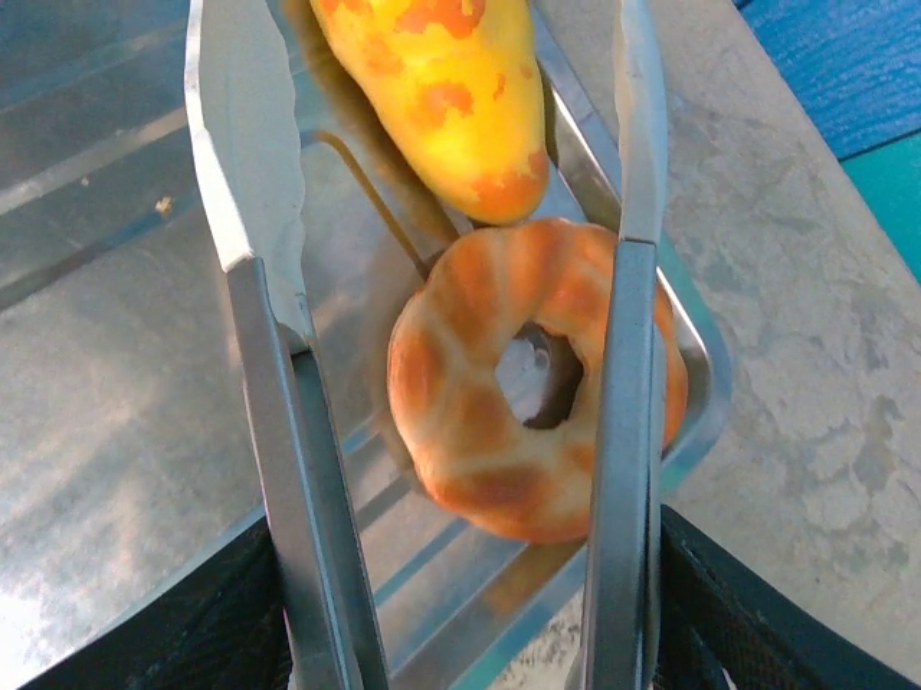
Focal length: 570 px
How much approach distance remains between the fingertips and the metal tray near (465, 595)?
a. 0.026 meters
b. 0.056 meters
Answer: b
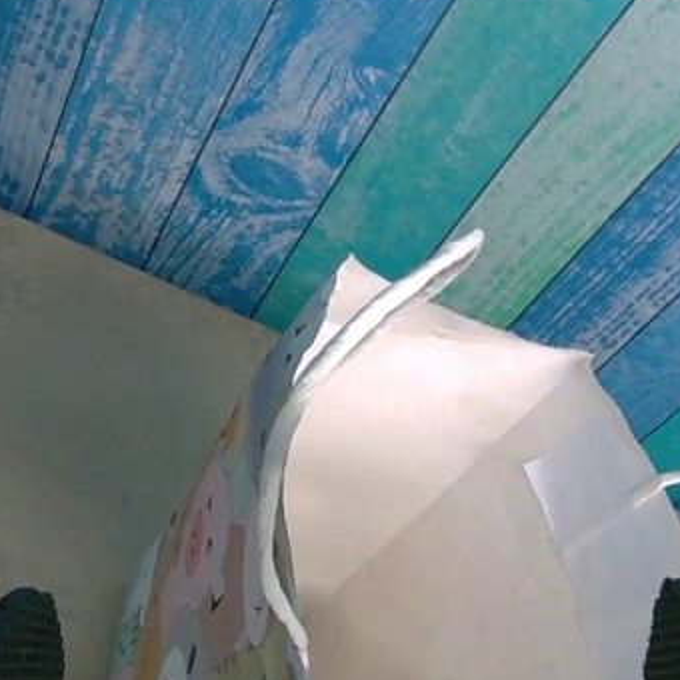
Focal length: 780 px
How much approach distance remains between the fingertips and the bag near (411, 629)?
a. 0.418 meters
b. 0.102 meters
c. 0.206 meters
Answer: c
